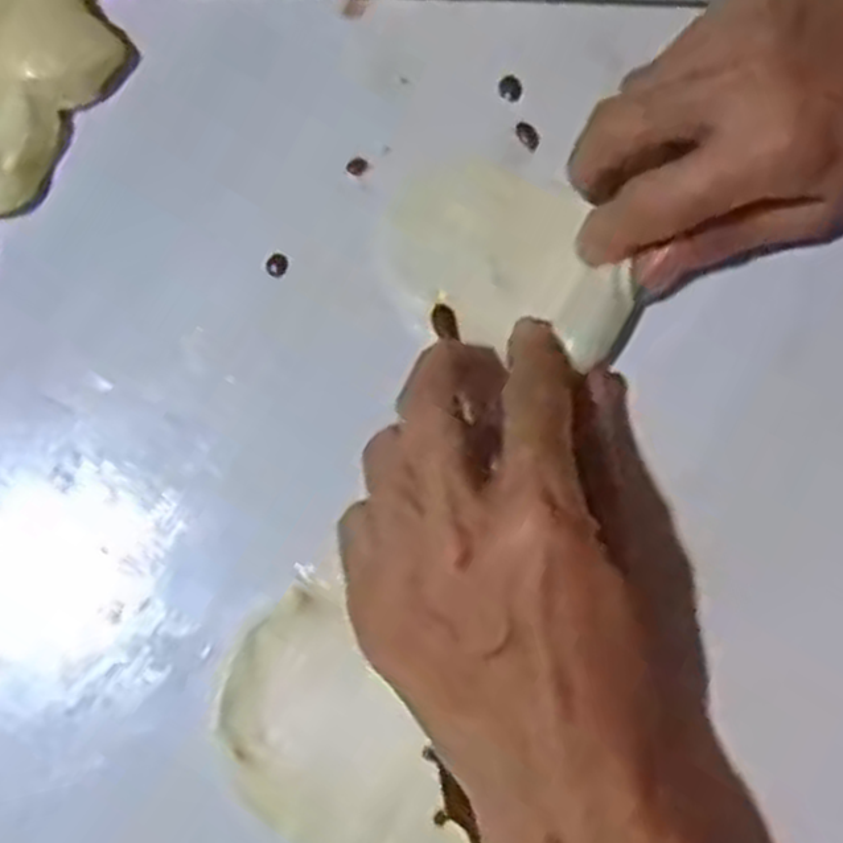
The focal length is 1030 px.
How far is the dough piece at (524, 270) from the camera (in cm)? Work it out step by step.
Edge pixels: (386, 222), (639, 309)
Real size ~ 9.4 cm
Size in pixels = sqrt((639 - 386)**2 + (309 - 222)**2) = 268 px
Distance from the camera = focal length * real size / size in pixels = 1030 * 9.4 / 268 = 36.1 cm
